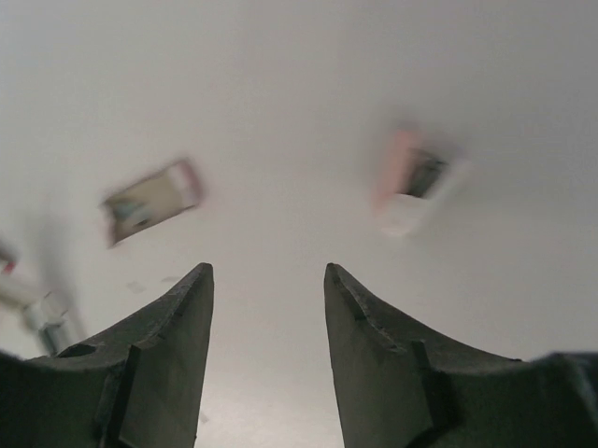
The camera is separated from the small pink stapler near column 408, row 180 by 27.0cm.
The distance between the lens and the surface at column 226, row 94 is 30.4cm.
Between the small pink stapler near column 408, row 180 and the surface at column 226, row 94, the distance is 14.9cm.
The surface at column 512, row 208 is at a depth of 26.8cm.
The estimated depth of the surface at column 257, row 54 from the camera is 30.3cm.
